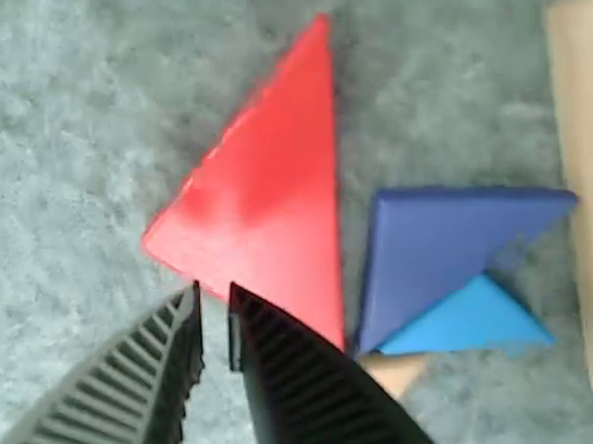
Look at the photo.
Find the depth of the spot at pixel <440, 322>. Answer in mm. 155
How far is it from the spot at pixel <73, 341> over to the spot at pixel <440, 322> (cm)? 10.1
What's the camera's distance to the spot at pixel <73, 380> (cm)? 9.2
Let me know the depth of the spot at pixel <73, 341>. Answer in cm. 15.5
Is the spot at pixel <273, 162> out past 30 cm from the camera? nope
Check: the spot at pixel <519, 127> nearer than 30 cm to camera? yep
